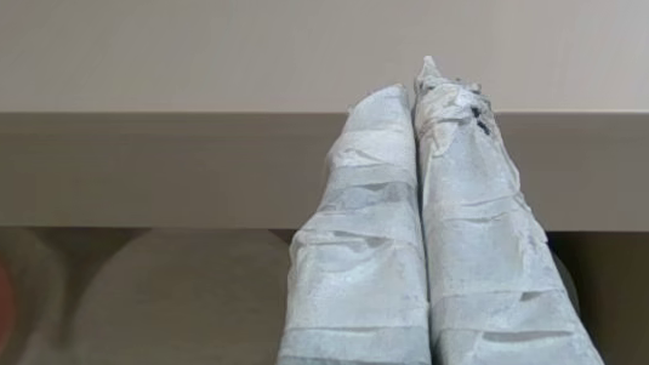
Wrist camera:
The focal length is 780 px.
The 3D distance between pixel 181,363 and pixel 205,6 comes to 43.3 centimeters.
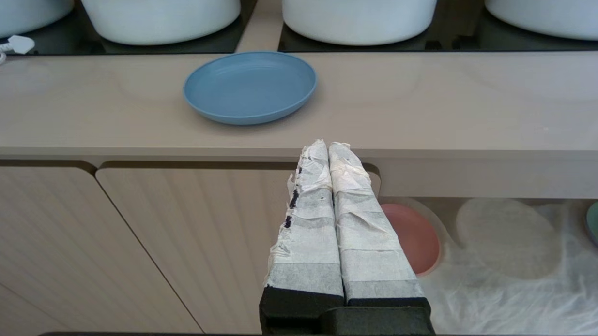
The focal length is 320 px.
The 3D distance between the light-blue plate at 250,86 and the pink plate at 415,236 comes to 54.3 centimeters.
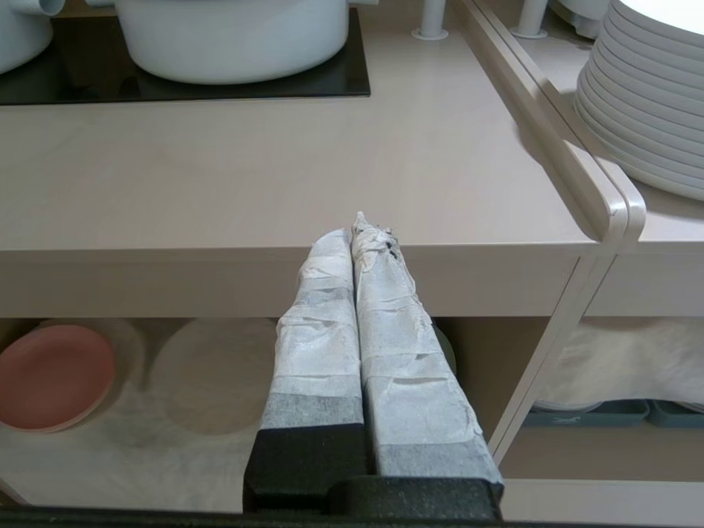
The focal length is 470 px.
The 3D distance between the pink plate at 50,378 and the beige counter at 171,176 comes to 51.6 centimeters.
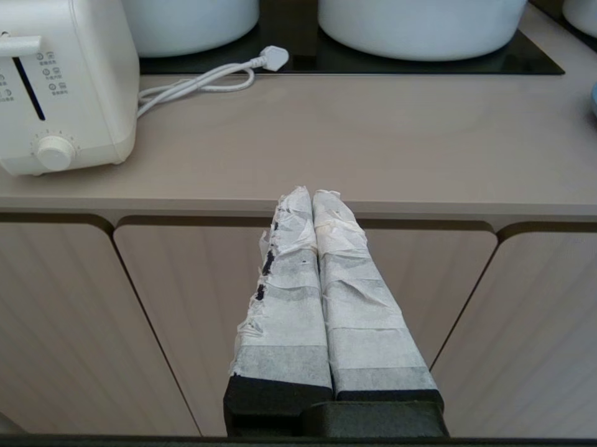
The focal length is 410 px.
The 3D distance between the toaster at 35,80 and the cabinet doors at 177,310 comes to 31.3 centimeters.
